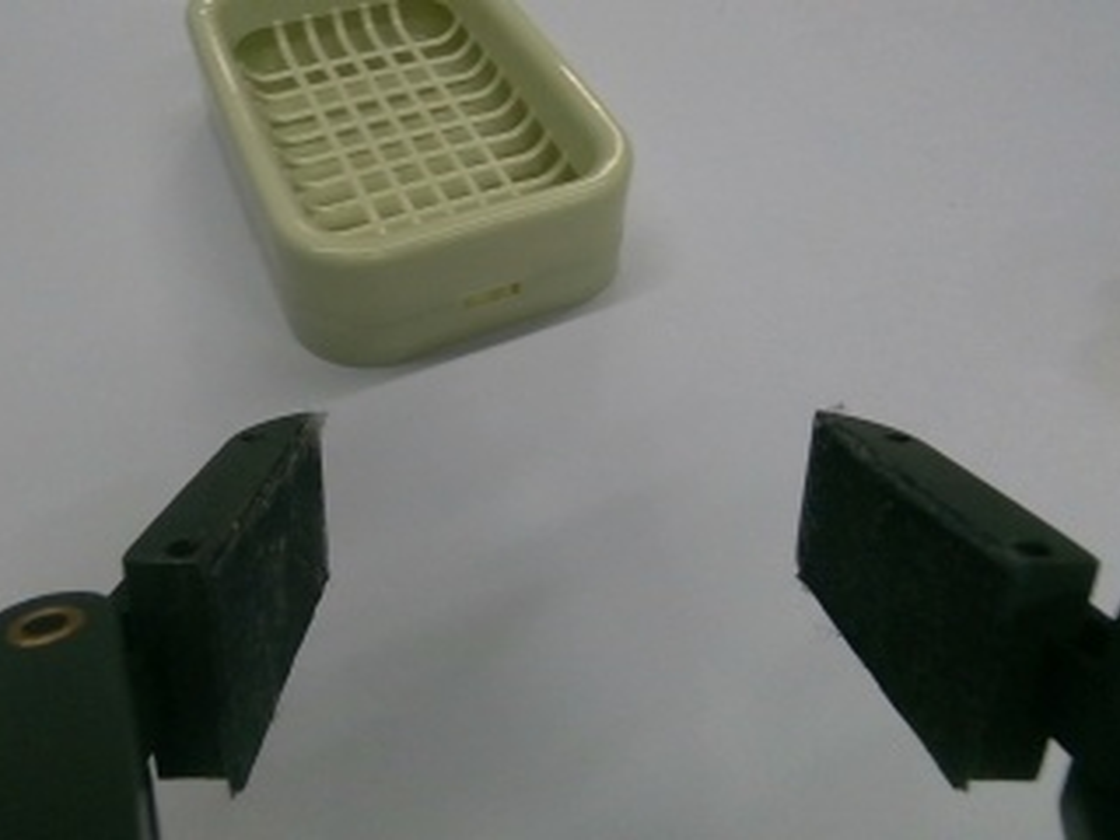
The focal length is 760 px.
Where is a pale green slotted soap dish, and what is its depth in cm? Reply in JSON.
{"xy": [428, 148], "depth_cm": 20.0}
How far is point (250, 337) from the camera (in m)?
0.179
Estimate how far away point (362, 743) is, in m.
0.130
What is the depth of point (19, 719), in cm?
5.4
